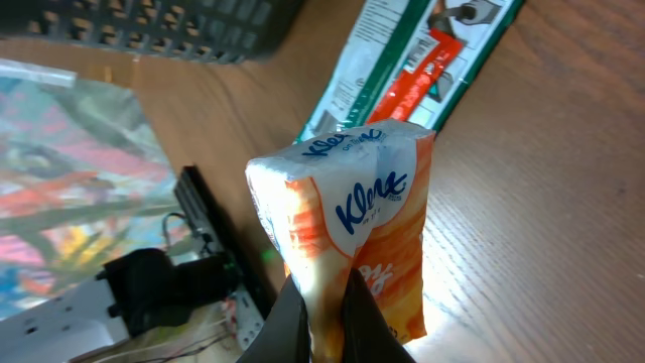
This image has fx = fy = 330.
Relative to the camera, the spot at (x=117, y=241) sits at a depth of 1.12 meters.
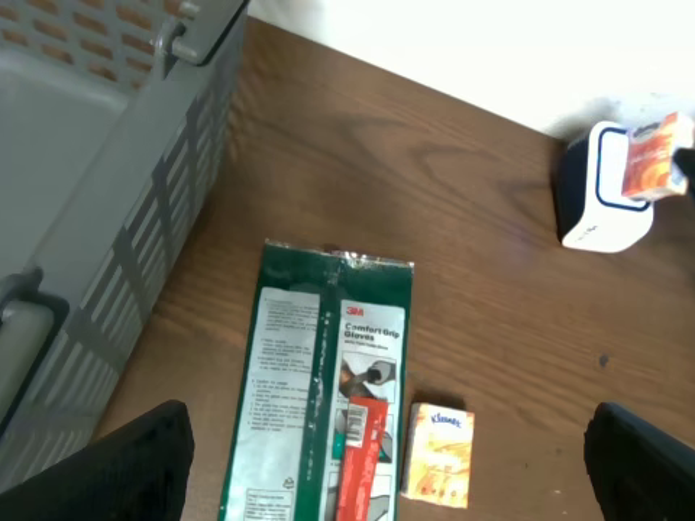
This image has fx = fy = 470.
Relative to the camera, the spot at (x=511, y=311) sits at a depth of 0.47 meters.
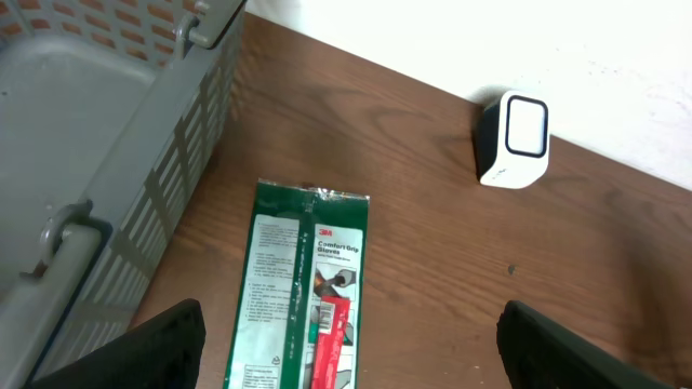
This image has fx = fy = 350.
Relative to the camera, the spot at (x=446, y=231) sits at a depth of 0.48 meters.
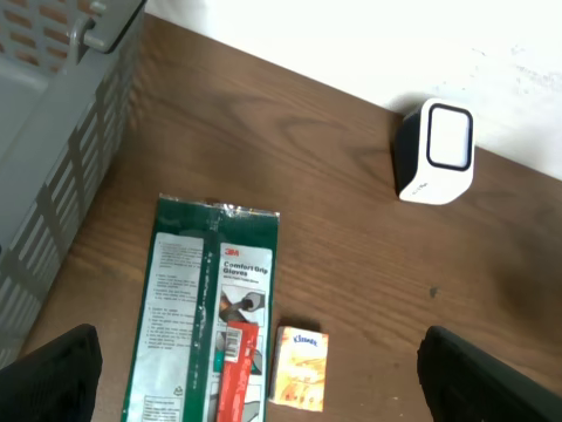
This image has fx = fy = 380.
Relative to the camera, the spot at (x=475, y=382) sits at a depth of 0.07 meters.
